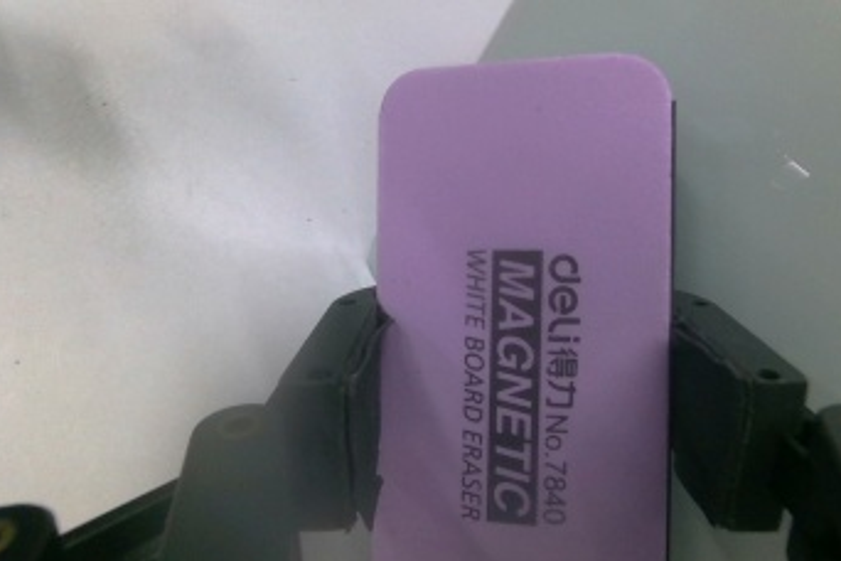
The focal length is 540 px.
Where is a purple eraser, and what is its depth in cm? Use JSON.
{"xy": [525, 146], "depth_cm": 8.0}
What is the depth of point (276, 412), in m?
0.065
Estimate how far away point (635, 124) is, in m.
0.077
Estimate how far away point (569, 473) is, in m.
0.074
